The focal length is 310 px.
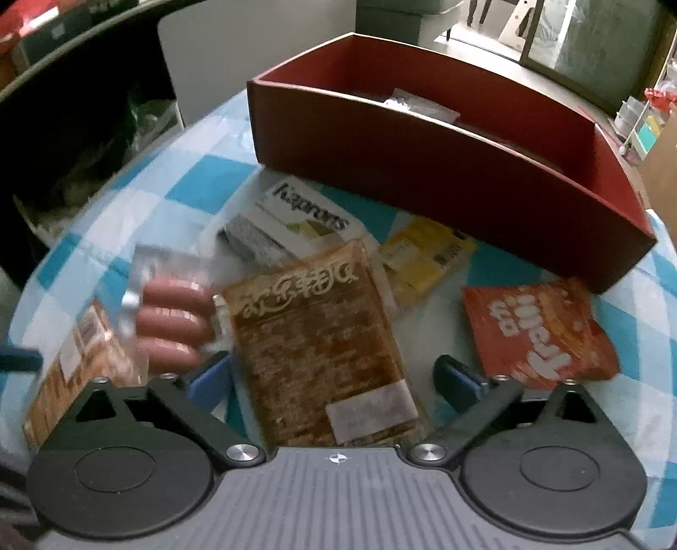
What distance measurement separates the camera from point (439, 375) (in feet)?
0.394

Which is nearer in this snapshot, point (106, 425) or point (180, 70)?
point (106, 425)

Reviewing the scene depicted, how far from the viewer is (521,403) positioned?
3.01 inches

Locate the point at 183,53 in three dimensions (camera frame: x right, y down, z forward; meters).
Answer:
(-0.209, -0.314, 0.298)

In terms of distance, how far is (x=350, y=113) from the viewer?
6.18 inches

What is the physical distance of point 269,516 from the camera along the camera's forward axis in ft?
0.131

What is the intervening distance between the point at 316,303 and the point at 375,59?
10.97 inches

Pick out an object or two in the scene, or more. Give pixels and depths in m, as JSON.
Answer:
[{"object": "yellow packet", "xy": [423, 258], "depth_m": 0.175}, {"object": "brown snack packet", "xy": [322, 334], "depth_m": 0.125}, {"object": "red box", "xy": [423, 178], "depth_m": 0.174}, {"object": "red packet", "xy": [538, 334], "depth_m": 0.148}]

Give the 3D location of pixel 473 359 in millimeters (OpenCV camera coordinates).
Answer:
(71, 38, 153)

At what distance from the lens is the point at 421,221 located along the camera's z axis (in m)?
0.194

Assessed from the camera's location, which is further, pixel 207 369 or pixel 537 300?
pixel 537 300

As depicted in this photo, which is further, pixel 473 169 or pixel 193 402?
pixel 473 169

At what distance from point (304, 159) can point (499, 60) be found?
1.682 m

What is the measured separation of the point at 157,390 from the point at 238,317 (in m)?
0.061

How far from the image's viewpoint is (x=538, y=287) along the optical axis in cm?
16.1

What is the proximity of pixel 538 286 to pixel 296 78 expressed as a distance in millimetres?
222

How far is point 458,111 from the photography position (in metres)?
0.270

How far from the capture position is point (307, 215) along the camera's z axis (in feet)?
0.567
